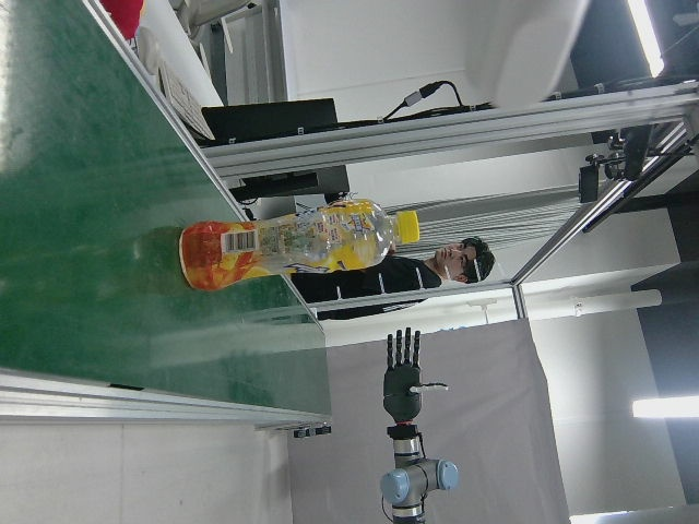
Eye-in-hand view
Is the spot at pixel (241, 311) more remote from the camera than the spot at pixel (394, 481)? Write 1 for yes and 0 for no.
0
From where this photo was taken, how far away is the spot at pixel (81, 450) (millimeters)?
611 millimeters.
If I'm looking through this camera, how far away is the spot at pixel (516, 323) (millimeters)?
1858 millimeters.
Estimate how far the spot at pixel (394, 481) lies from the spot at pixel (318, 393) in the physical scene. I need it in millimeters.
288 millimeters.
